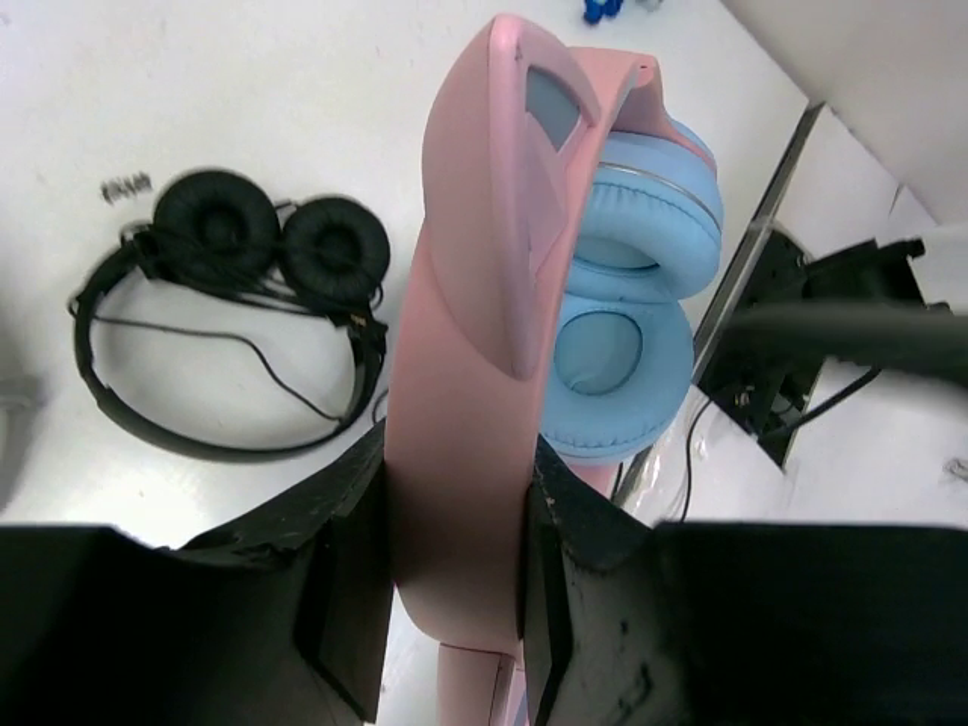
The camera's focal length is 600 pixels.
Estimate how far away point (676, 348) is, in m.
0.226
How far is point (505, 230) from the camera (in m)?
0.097
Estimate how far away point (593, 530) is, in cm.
8.0
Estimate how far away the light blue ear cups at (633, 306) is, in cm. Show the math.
Real span ≈ 12.5 cm
Edges: (595, 462), (679, 123)
Apparent span = √((679 − 595)² + (462 − 123)²) = 349 px
Depth = focal length × real span ÷ apparent span = 600 × 12.5 ÷ 349 = 21.5 cm
